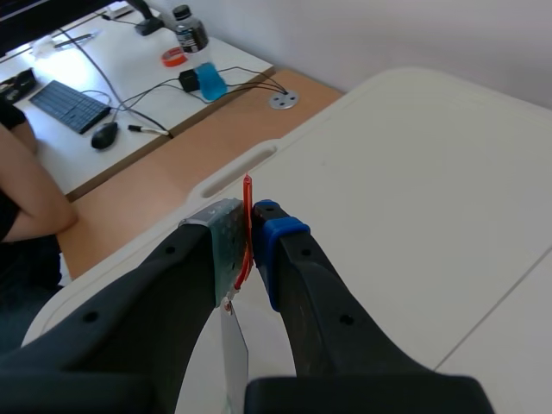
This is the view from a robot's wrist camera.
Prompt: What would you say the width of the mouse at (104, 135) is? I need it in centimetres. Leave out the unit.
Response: 5.7

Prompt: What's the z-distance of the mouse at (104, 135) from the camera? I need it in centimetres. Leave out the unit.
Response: 85.9

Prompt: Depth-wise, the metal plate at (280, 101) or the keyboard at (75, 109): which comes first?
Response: metal plate

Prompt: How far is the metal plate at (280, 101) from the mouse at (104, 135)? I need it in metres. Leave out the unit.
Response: 0.459

